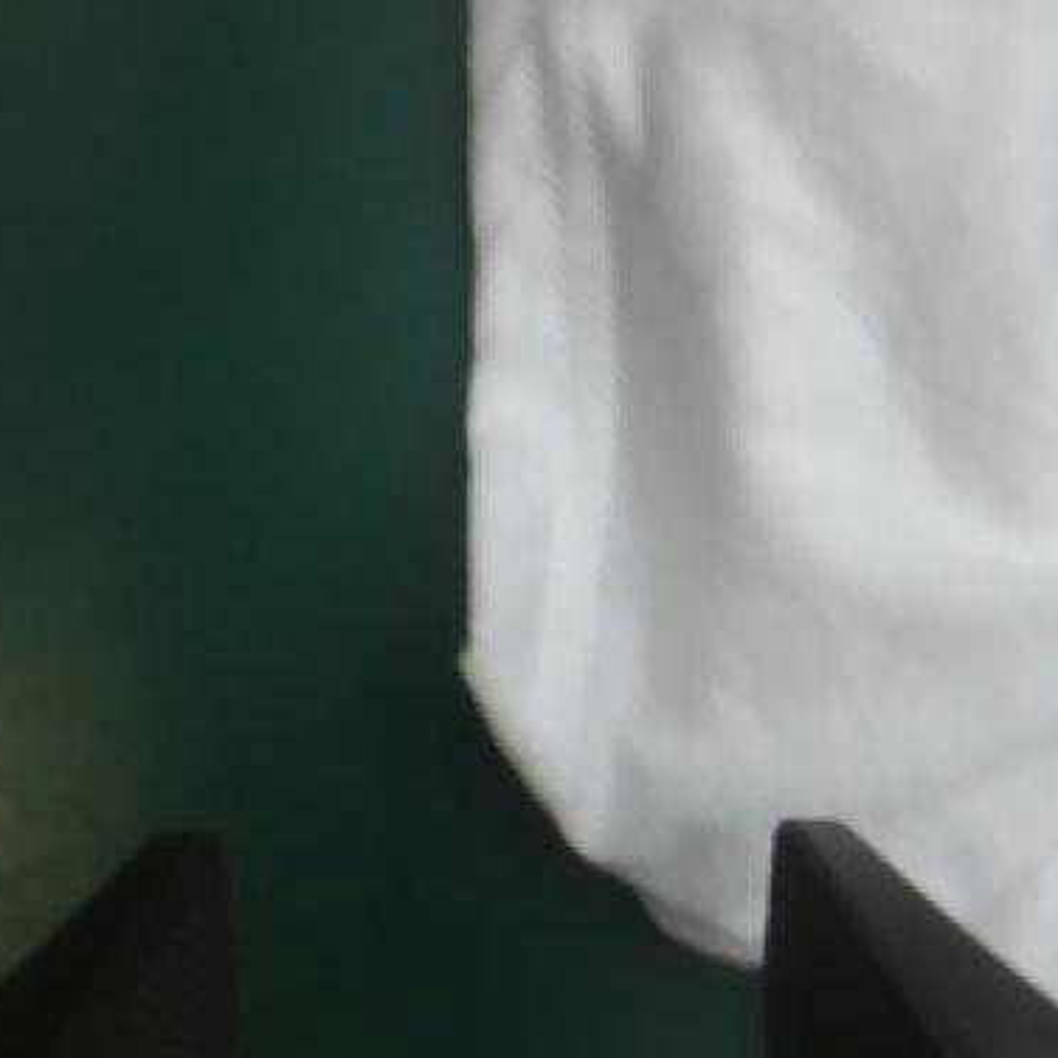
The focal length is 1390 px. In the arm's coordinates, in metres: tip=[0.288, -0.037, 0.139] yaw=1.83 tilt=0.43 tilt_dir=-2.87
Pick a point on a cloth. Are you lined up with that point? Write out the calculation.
Cloth: pixel (932, 417)
Where the gripper would land: (502, 830)
Offset right in the picture ~ 0.053 m
Offset up in the picture ~ 0.051 m
Picture right, in the arm's axes = (cos(yaw), sin(yaw)) = (cos(1.83), sin(1.83)) = (-0.256, 0.967)
Picture up, in the arm's axes = (-sin(yaw), cos(yaw)) = (-0.967, -0.256)
Move = offset right * picture right + offset up * picture up = 0.053 * (-0.256, 0.967) + 0.051 * (-0.967, -0.256) = (-0.063, 0.038) m
Goal = tip + move = (0.288, -0.037) + (-0.063, 0.038) = (0.225, 0.001) m
Length of the move = sqrt((-0.063)**2 + 0.038**2) = 0.074 m
Lined up (within 0.02 m)? 0.074 >= 0.02, so no
